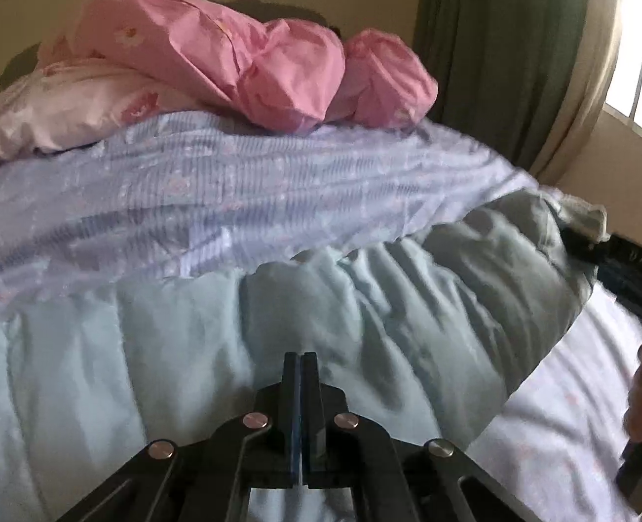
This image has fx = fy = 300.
### The pale floral pillow at pixel x=71, y=102 and pixel x=486, y=109: which of them is farther from the lens?
[A] the pale floral pillow at pixel x=71, y=102
[B] pixel x=486, y=109
B

### what is distance of pixel x=178, y=278 to the camera
[A] 143 millimeters
[B] 67 millimeters
A

### Give an estimate of the distance between the pink quilt at pixel x=254, y=67 and the pale floral pillow at pixel x=71, y=102.
[A] 166 millimeters
[B] 312 millimeters
B

### What distance separates the pink quilt at pixel x=254, y=67 from the camera?
[A] 419 millimeters
[B] 732 millimeters
A

### Nearer to camera: pixel x=505, y=383, or pixel x=219, y=169?
[A] pixel x=219, y=169
[B] pixel x=505, y=383
B

### From where this photo was taken, how far away is pixel x=188, y=78?
[A] 127 millimeters
[B] 375 millimeters
[C] 218 millimeters
[D] 74 millimeters
B

### Could you check which is nearer to the camera, pixel x=182, y=330 or pixel x=177, y=260?
[A] pixel x=182, y=330
[B] pixel x=177, y=260
A

